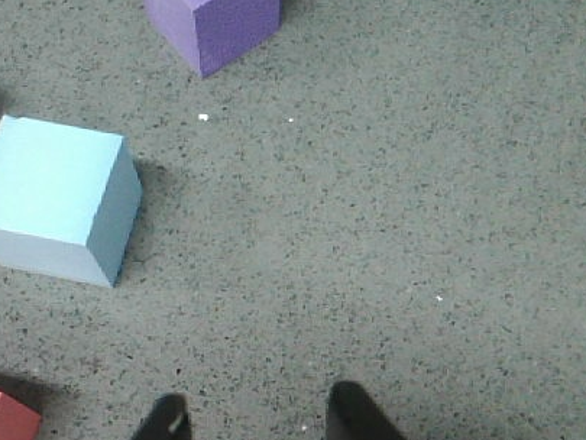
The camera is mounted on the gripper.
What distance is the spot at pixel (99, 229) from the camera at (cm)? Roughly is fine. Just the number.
33
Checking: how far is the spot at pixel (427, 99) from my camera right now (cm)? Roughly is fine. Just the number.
43
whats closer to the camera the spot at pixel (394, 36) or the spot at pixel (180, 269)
spot at pixel (180, 269)
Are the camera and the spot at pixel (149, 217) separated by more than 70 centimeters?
no
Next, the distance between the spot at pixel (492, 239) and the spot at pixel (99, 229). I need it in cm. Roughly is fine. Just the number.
21
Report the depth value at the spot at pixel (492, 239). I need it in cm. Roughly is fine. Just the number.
40
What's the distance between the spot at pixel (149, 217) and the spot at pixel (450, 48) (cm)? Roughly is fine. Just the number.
21
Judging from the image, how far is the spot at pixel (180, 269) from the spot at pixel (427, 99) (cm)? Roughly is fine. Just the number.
18
